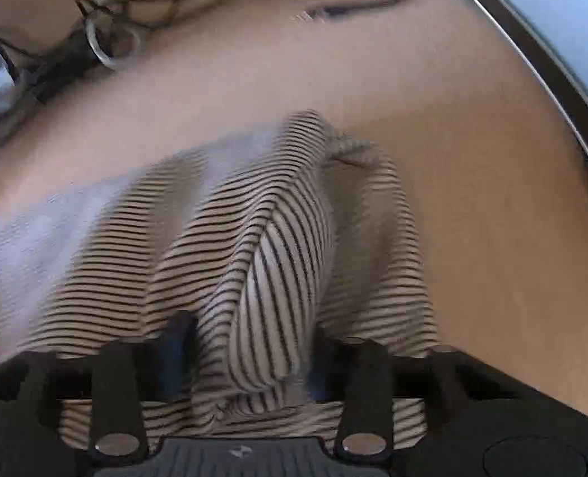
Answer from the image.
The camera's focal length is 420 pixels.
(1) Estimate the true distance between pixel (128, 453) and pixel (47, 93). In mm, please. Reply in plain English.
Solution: My estimate is 475 millimetres.
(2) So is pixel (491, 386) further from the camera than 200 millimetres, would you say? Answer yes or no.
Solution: No.
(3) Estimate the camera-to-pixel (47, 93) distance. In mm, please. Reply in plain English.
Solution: The depth is 399 millimetres.
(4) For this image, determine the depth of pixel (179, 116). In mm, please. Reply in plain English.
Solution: 285 millimetres, roughly.
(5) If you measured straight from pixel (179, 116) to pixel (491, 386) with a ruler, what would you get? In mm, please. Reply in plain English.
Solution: My estimate is 270 millimetres.
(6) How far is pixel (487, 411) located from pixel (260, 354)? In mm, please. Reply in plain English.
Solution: About 59 millimetres, straight-line.
